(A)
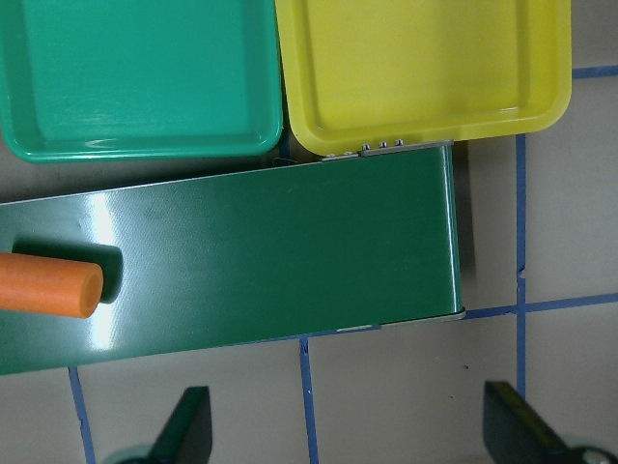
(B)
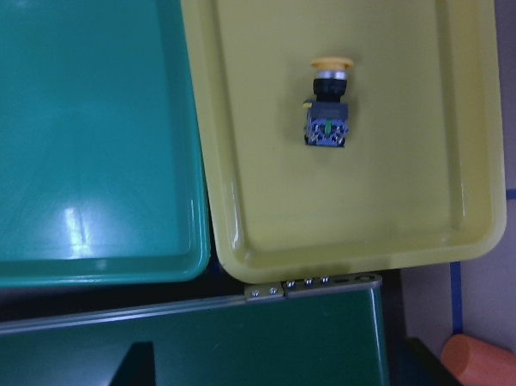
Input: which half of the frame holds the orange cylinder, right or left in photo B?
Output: right
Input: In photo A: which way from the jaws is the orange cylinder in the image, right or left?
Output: left
